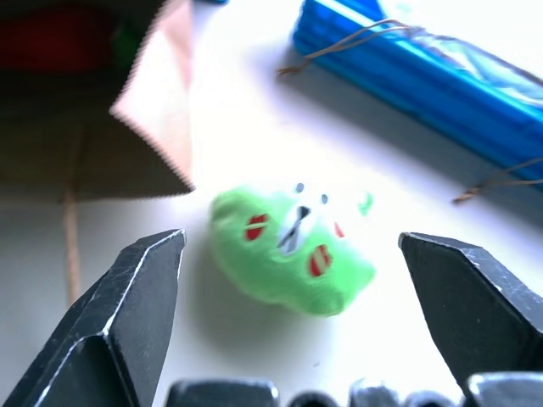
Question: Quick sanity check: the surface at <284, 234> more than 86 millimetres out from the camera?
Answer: yes

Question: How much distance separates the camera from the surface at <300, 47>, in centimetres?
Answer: 29.0

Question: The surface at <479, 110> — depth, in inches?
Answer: 10.2

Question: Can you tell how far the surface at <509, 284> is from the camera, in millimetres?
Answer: 66

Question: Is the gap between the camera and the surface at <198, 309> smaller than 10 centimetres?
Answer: no

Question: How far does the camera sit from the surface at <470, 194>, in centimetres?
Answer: 26.1

